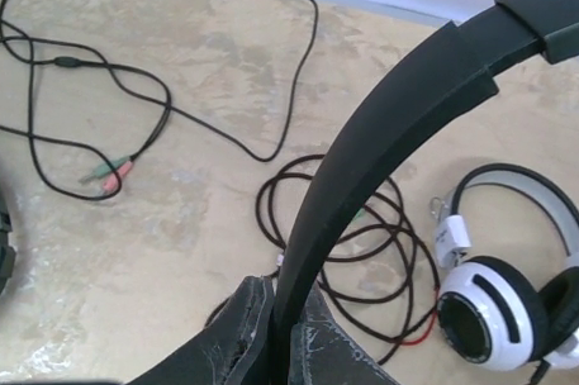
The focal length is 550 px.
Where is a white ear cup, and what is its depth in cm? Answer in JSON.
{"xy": [485, 324], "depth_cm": 44.5}
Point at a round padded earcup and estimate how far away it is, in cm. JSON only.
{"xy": [523, 289], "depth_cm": 44.8}
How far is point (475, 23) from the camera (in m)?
0.086
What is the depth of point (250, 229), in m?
0.498
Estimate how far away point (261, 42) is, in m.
0.562
